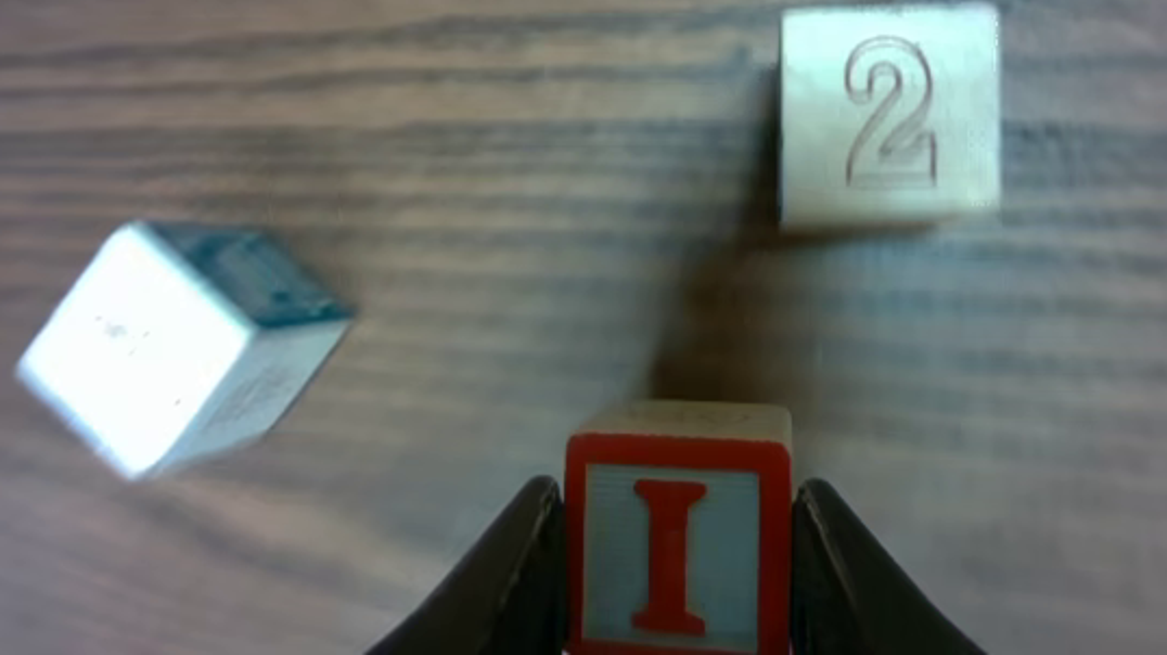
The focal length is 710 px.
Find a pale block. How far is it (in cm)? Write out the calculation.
Location: (888, 68)
Endpoints: (781, 117), (998, 117)
Size in pixels = 998 - 781 = 217 px
Physical size ≈ 3.0 cm
Distance from the camera = focal length · physical size / size in pixels = 710 · 3.0 / 217 = 9.8 cm
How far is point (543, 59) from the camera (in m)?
0.136
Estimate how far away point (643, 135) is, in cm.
13.4
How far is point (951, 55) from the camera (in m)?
0.097
